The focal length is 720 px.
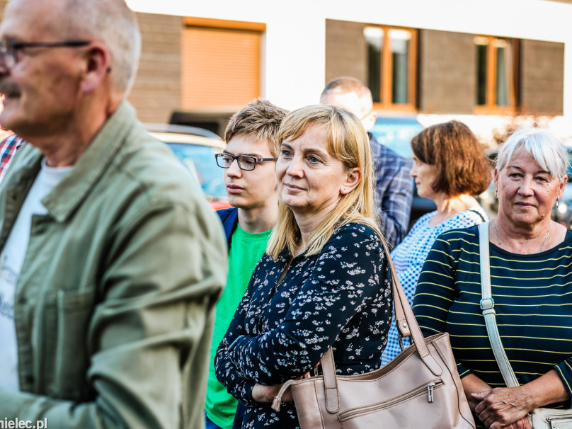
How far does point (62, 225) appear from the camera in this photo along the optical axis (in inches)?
59.6

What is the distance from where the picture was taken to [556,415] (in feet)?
9.34

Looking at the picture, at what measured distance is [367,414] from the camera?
2.29m

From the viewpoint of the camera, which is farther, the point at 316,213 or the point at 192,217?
the point at 316,213

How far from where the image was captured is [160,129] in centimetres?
1059

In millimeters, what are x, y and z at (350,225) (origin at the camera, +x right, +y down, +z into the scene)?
(216, 37, 2425)

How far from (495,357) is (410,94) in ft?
53.8

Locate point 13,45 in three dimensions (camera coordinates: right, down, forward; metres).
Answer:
(-0.57, -0.35, 1.51)

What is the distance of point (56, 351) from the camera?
4.76 feet

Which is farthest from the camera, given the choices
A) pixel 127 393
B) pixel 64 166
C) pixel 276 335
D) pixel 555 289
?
pixel 555 289

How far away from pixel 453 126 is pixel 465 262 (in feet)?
4.55

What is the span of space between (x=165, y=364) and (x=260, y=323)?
108cm

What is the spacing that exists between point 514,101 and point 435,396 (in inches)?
771

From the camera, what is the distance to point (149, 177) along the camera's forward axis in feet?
4.89

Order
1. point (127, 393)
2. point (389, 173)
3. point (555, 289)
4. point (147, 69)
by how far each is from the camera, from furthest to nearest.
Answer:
point (147, 69), point (389, 173), point (555, 289), point (127, 393)

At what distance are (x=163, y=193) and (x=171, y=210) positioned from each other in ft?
0.13

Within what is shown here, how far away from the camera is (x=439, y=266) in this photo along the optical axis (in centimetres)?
311

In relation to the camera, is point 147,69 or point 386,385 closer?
point 386,385

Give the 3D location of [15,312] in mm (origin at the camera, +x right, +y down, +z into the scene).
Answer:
(-560, 203, 1494)

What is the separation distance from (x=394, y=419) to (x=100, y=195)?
1.30 m

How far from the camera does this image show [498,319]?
2.95 meters

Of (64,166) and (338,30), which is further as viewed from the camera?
(338,30)

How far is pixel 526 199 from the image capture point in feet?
10.3
